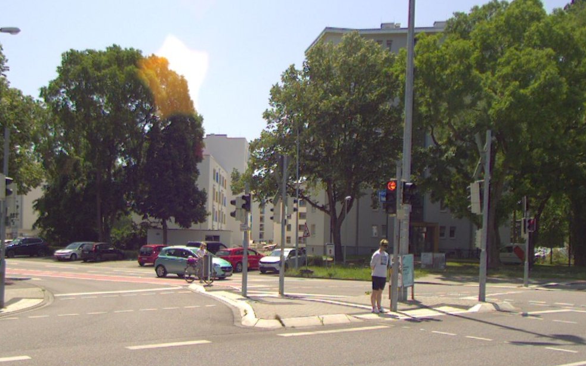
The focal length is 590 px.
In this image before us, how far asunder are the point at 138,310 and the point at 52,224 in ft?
203

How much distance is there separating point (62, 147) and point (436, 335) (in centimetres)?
5680

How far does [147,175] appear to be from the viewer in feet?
196

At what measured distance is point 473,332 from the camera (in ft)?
35.8

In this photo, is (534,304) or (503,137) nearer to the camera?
(534,304)

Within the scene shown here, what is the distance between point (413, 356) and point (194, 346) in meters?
3.09

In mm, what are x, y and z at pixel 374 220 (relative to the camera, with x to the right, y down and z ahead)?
(8351, 3835, 63858)

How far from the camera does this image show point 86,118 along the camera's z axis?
60.3 meters

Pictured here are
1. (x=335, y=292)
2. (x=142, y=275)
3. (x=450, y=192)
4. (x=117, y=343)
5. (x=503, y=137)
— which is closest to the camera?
(x=117, y=343)

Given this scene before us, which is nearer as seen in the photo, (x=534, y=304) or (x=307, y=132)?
(x=534, y=304)

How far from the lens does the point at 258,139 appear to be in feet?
162

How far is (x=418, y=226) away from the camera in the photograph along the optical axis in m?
62.5

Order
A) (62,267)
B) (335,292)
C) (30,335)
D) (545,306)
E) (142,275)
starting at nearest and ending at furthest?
(30,335)
(545,306)
(335,292)
(142,275)
(62,267)

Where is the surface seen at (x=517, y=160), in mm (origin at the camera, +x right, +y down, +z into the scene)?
(15241, -1336, 43897)

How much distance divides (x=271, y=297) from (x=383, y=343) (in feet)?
22.1

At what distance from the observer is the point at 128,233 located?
68.7 metres

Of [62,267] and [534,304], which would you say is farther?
[62,267]

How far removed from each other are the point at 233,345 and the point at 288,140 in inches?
1522

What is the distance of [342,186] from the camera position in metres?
48.7

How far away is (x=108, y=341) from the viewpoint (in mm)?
8404

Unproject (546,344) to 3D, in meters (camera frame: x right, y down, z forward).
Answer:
(3.94, 2.47, 9.74)

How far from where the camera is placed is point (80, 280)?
22.0m

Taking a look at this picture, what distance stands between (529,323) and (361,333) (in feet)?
13.1
